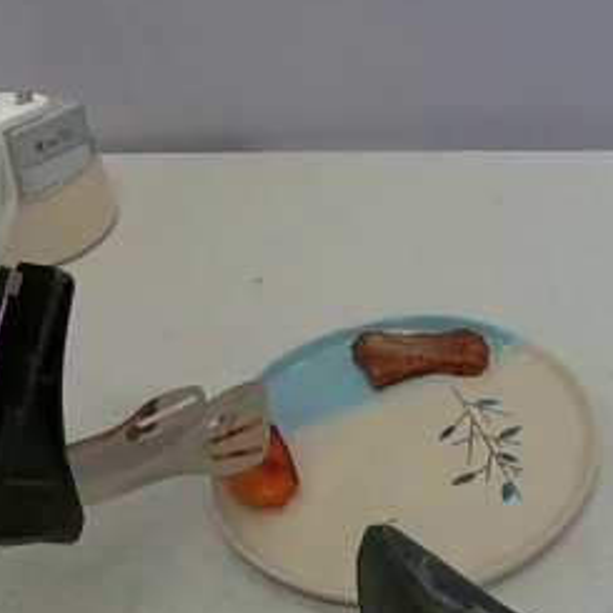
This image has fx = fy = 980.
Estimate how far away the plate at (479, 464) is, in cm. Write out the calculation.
Real size ≈ 20.4 cm
Edge pixels: (213, 485), (596, 427)
Apparent size = √((596 − 213)² + (485 − 427)²) = 387 px
Distance = focal length × real size ÷ apparent size = 980 × 20.4 ÷ 387 = 51.7 cm
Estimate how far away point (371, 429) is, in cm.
54.9
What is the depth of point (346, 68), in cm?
74.3
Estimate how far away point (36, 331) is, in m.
0.338
